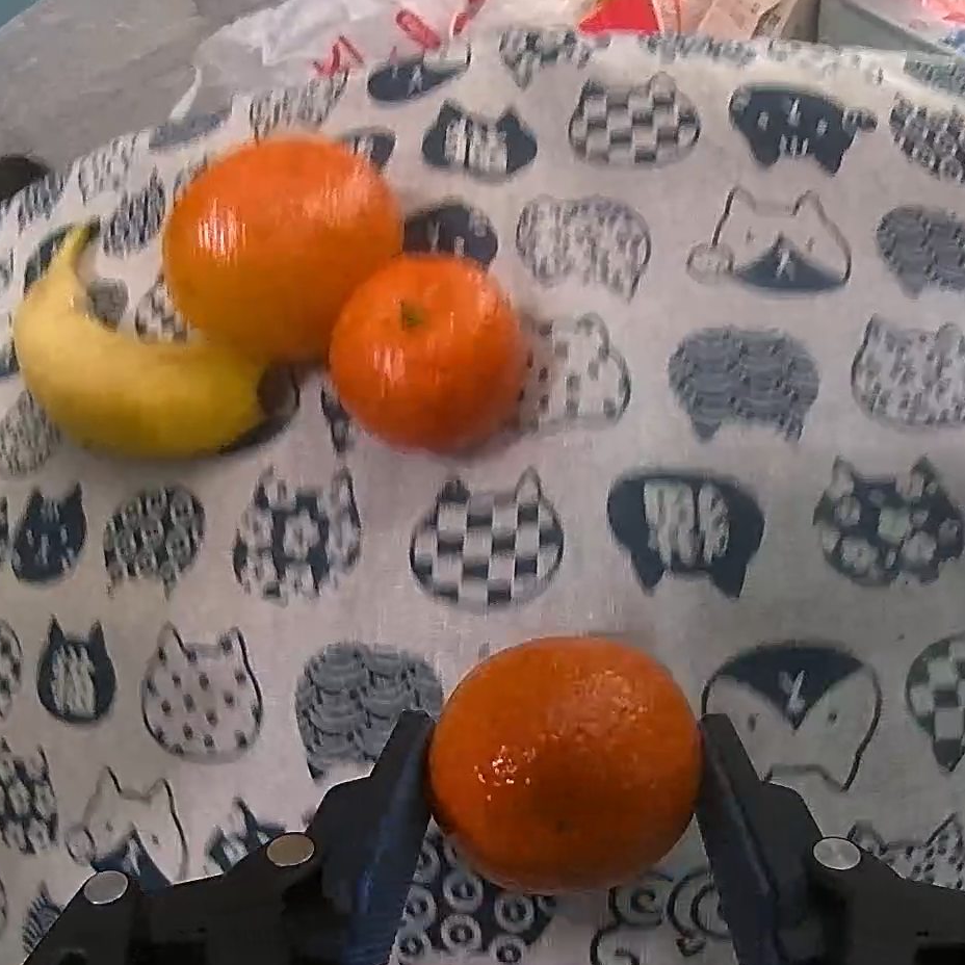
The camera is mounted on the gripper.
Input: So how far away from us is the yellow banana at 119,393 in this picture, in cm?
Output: 15 centimeters
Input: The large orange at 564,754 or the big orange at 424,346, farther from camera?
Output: the big orange
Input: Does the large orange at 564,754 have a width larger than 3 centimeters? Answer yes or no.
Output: yes
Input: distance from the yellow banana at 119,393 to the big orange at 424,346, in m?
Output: 0.10 meters
